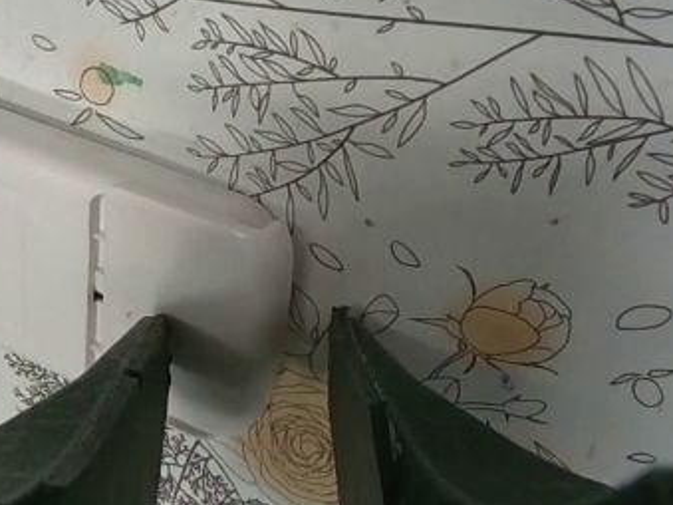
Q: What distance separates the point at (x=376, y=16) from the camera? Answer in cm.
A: 12.4 cm.
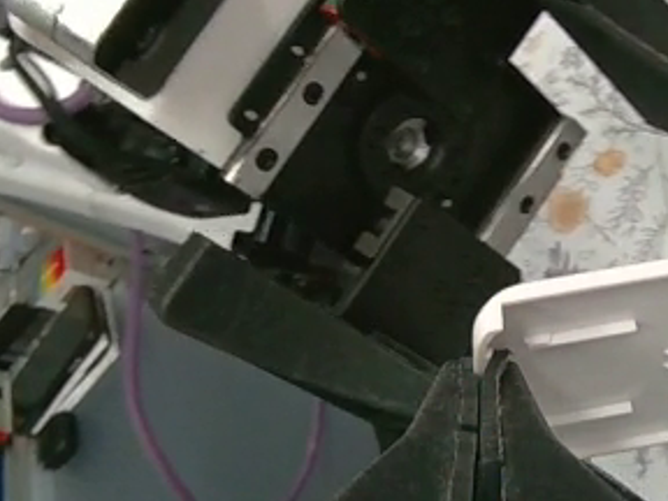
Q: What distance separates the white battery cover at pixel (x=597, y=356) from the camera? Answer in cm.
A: 14.2 cm.
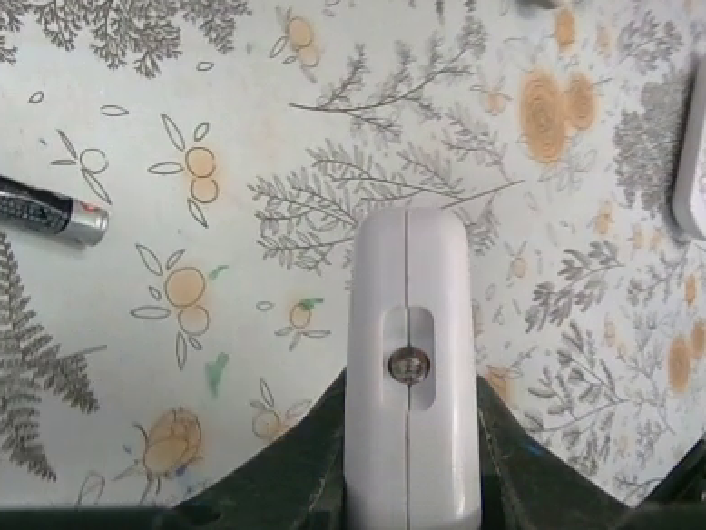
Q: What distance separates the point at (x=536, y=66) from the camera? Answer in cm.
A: 34.5 cm.
